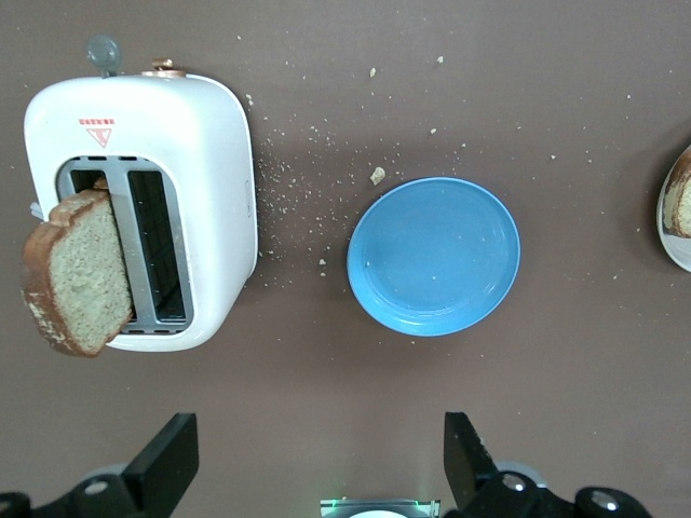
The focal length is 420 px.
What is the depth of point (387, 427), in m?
0.612
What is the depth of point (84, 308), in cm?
29.0
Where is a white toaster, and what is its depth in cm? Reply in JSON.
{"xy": [164, 132], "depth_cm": 28.9}
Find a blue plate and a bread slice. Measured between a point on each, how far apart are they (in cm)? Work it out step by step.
Blue plate: pixel (435, 248), depth ≈ 49.3 cm
Bread slice: pixel (78, 297), depth ≈ 28.3 cm
Offset in the image plane ≈ 28.9 cm
Depth offset = 49.3 − 28.3 = 21.0 cm
Distance = √(offset in the image plane² + depth offset²) = √(28.9² + 21.0²) = 35.7 cm
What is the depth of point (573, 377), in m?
0.577
